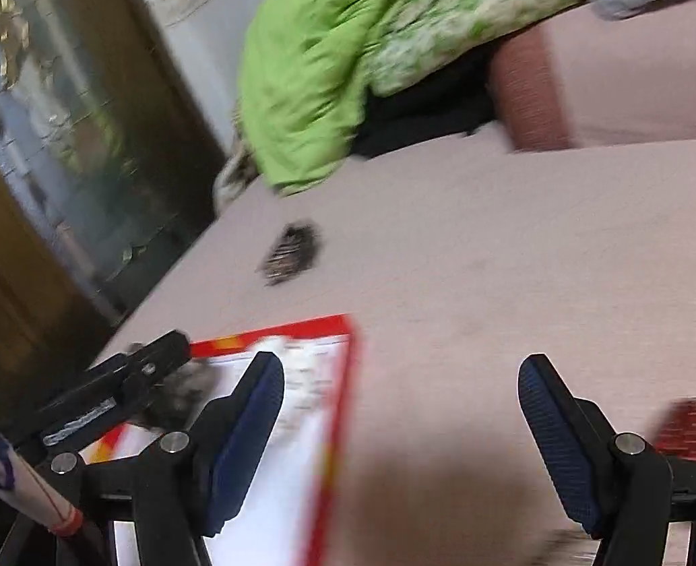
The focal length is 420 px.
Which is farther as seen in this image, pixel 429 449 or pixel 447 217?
pixel 447 217

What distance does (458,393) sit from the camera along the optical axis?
277 millimetres

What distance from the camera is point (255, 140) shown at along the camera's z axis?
713 mm

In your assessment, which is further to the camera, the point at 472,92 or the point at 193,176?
the point at 193,176

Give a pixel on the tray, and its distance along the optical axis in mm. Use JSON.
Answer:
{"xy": [339, 432], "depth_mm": 274}

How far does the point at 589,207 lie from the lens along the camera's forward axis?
357 mm

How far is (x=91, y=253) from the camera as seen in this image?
0.885m

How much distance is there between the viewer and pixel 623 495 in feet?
0.190

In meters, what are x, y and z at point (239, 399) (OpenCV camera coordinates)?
(-0.026, 0.027, 0.092)

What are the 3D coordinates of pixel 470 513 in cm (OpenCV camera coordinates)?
(6.6, 13.5, 20.7)

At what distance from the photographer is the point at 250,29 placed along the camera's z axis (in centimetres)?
72.7

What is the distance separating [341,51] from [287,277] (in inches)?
14.61

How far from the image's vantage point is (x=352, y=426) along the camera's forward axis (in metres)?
0.293

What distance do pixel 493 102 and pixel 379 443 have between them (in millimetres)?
526

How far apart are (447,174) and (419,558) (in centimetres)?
45.6

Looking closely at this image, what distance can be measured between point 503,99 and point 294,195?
36.7cm

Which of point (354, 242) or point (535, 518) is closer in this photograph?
point (535, 518)

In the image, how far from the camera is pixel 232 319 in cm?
48.2
